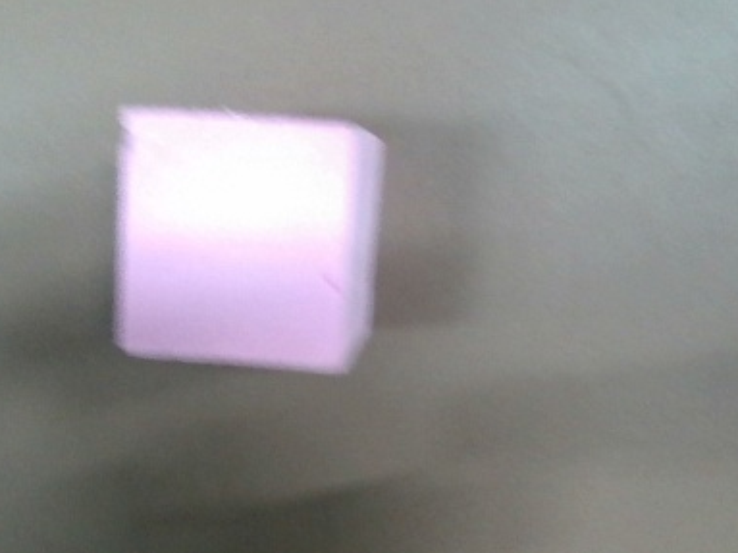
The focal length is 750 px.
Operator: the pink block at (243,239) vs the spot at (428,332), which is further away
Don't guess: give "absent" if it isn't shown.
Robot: The spot at (428,332)
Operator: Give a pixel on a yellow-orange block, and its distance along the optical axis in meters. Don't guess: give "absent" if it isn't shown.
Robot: absent
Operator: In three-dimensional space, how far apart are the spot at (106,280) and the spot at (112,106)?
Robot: 0.057 meters
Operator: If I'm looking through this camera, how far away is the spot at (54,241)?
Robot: 0.258 meters
